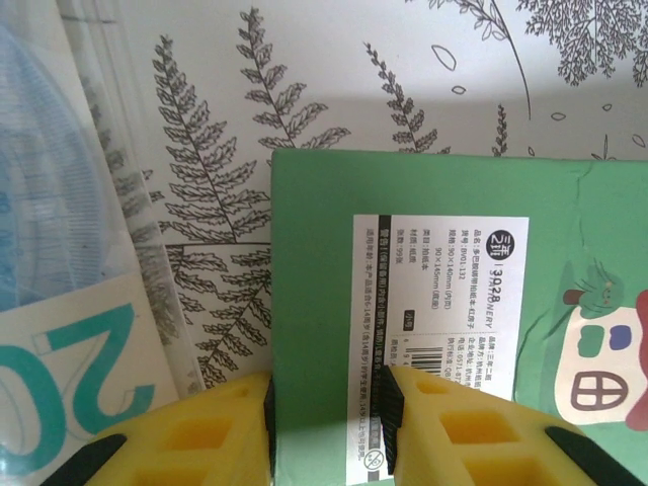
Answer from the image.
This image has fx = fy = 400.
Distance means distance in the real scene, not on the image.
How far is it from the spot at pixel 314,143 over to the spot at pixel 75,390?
72 millimeters
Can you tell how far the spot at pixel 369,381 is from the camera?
90 millimeters from the camera.
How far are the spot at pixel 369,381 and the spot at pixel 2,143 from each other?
Estimated: 88 millimeters.
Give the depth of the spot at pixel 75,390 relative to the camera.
Approximately 75 millimeters.
